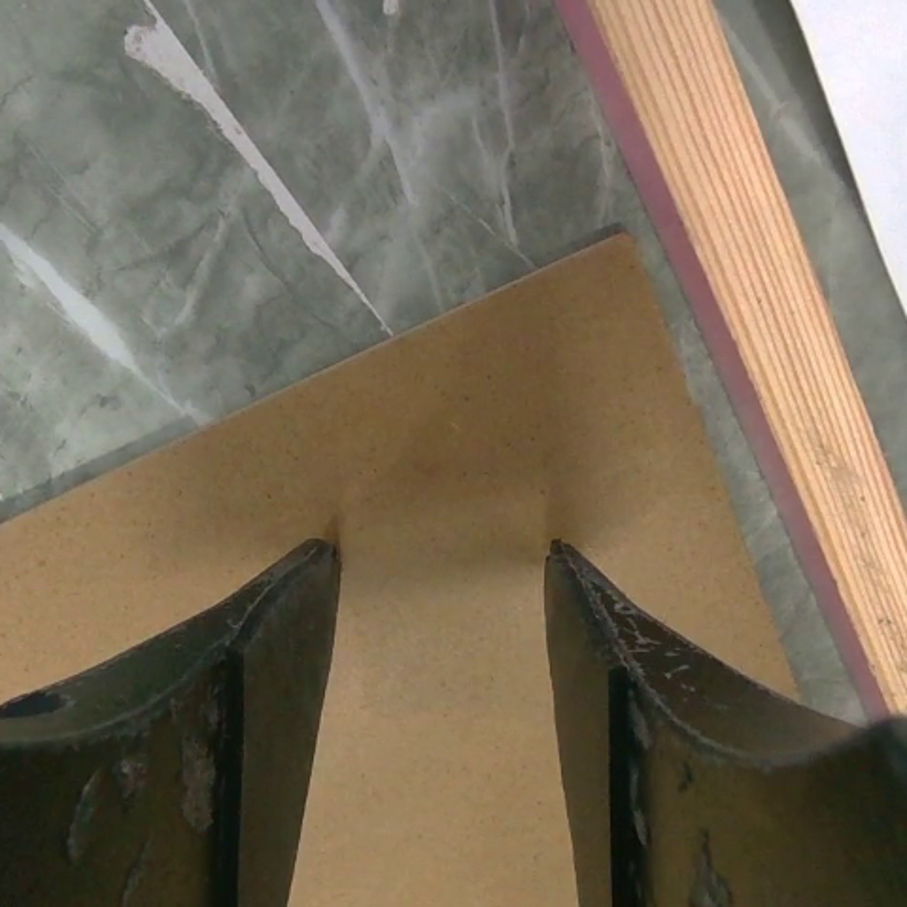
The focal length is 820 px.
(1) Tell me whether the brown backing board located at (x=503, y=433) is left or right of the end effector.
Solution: right
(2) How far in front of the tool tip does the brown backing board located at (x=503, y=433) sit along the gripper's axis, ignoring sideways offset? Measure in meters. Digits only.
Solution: 0.016
